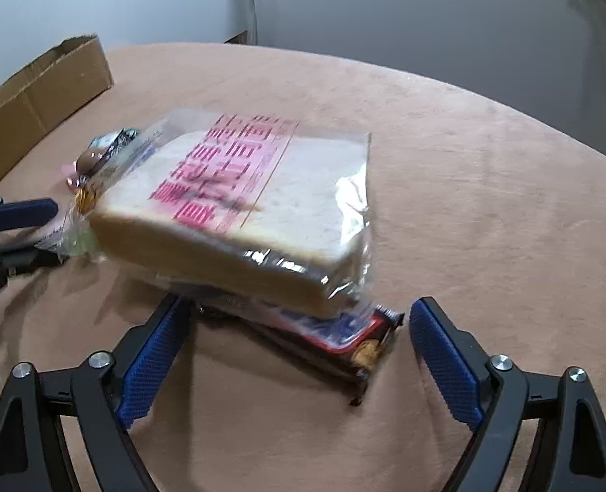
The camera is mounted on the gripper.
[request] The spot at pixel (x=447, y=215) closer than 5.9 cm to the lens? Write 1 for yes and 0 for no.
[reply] 0
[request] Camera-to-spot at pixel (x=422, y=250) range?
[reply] The depth is 14 cm.
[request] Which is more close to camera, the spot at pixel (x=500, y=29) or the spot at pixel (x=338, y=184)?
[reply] I'd say the spot at pixel (x=338, y=184).
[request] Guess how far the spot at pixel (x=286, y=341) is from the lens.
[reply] Looks like 10 cm.
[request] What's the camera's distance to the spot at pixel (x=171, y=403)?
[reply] Its depth is about 10 cm.
